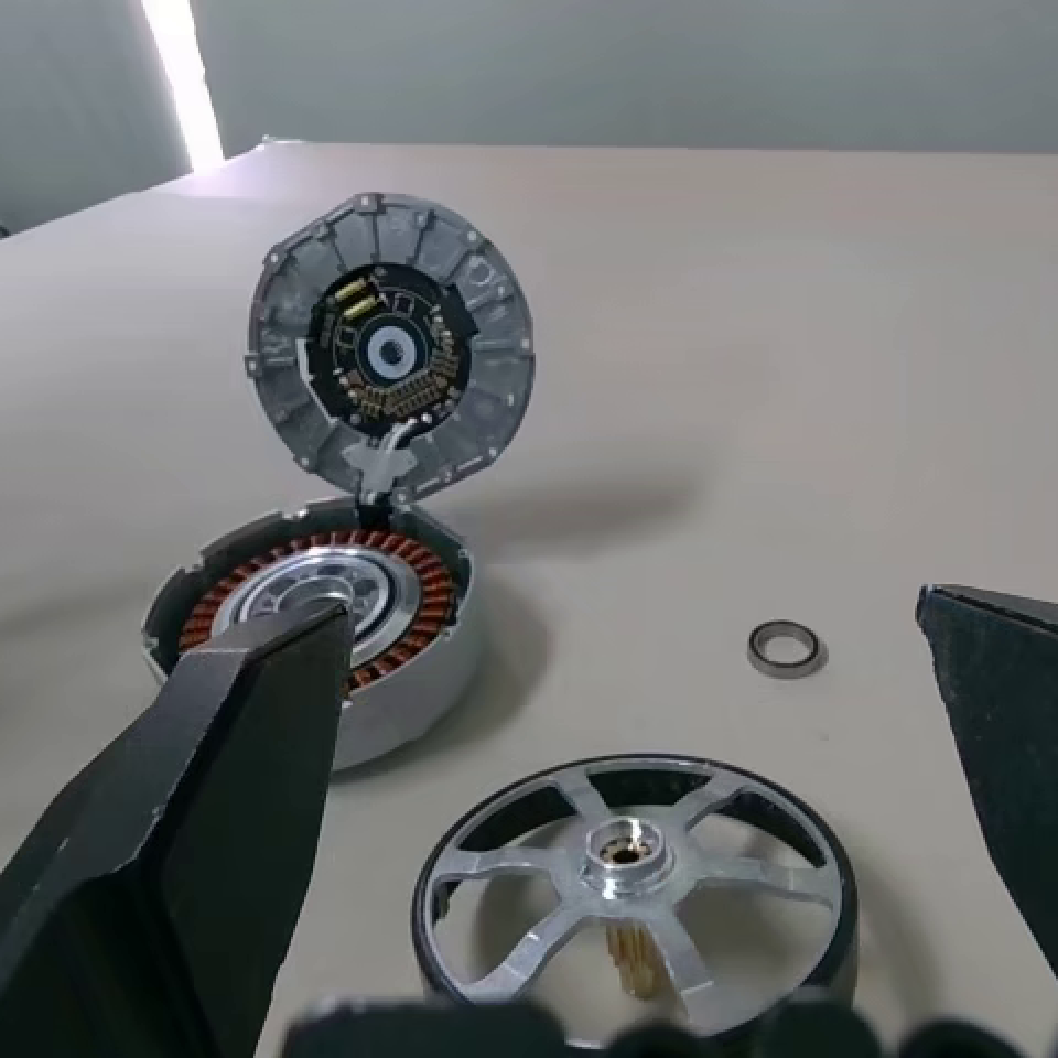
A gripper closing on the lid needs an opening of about 3.5 inches.
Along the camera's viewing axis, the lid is 10.4 inches out.
